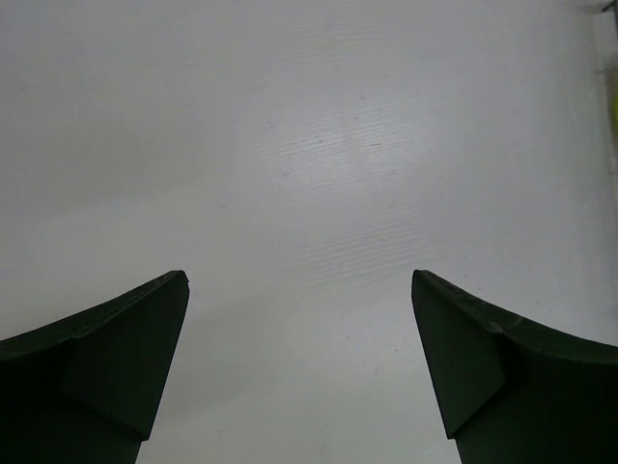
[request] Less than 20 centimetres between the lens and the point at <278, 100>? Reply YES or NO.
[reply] NO
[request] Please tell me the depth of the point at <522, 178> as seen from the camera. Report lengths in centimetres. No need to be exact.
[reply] roughly 38 centimetres
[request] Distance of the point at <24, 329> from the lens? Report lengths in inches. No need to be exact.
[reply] roughly 11 inches
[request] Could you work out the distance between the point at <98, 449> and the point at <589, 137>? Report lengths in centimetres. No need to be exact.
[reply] roughly 49 centimetres
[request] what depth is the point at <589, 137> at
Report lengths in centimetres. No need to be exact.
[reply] roughly 40 centimetres
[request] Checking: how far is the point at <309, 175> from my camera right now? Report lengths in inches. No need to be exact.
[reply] roughly 13 inches
